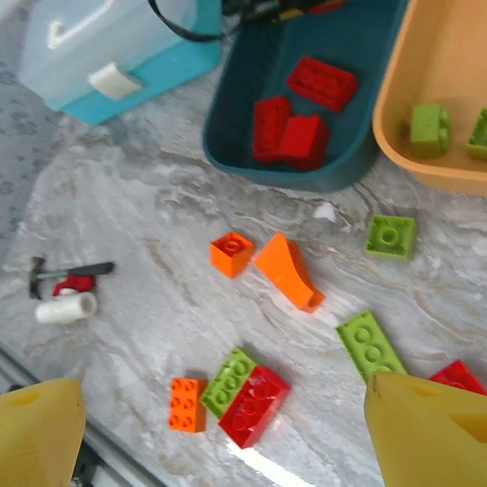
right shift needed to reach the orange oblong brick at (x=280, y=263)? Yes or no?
Yes.
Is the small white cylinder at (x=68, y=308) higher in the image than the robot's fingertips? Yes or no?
Yes.
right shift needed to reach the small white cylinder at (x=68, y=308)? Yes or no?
No.
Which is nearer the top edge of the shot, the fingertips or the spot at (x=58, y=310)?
The spot at (x=58, y=310) is nearer the top of the shot than the fingertips.
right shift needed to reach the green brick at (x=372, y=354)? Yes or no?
Yes.
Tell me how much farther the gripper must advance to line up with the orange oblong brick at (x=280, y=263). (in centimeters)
23.6 centimeters more.
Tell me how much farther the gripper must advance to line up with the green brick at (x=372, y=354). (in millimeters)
The green brick at (x=372, y=354) is 170 millimeters ahead.
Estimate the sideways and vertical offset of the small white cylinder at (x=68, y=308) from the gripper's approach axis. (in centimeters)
Move 18.7 centimeters to the left and 20.9 centimeters down.
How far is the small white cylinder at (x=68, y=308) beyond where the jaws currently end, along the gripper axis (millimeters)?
It's 339 millimeters.
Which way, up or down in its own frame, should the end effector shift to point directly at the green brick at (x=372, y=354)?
For pointing at the green brick at (x=372, y=354), the required vertical shift in the end effector's frame is down.
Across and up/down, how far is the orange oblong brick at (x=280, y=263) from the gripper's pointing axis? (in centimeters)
The sideways and vertical offset from the gripper's axis to the orange oblong brick at (x=280, y=263) is 5.3 centimeters to the right and 9.1 centimeters down.
